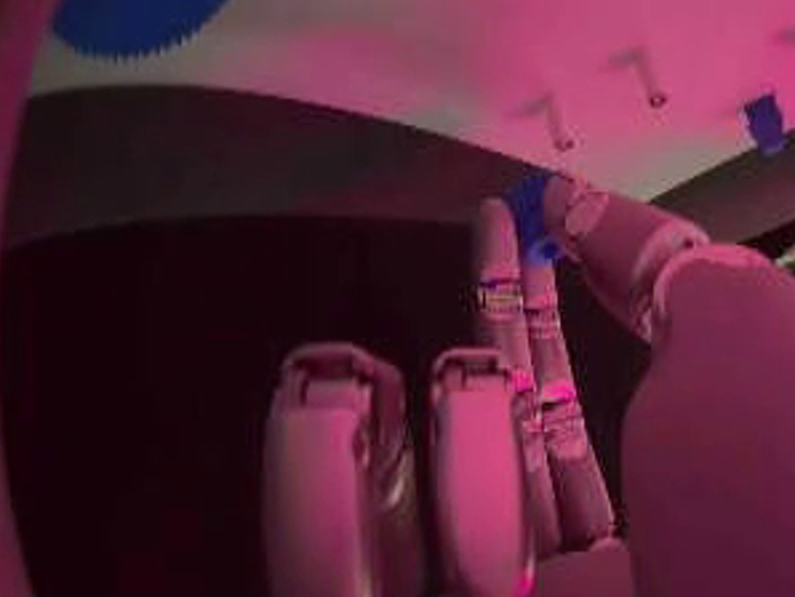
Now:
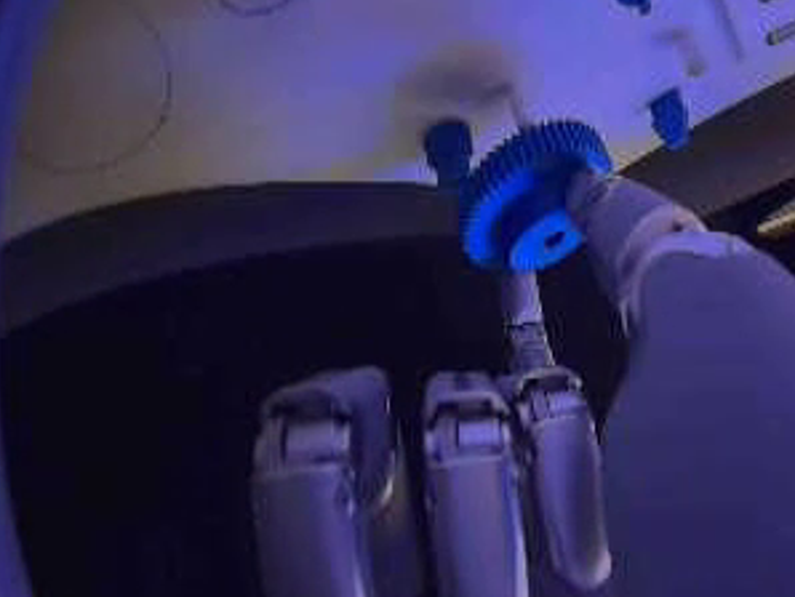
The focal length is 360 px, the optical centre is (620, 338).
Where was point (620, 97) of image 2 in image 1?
[726, 92]
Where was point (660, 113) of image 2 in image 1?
[757, 115]
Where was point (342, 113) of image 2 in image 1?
[459, 36]
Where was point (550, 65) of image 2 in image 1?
[683, 41]
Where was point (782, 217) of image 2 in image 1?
out of view
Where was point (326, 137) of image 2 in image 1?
[429, 65]
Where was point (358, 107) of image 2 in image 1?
[479, 34]
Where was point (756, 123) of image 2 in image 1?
out of view
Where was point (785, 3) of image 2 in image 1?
out of view
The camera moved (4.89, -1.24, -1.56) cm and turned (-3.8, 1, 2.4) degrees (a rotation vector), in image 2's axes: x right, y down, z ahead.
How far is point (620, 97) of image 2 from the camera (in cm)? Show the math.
In image 1: (726, 92)
Lens distortion: too large to triangulate
Depth ≈ 18.0 cm
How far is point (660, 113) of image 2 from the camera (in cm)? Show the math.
In image 1: (757, 115)
Lens distortion: too large to triangulate
Depth ≈ 19.2 cm
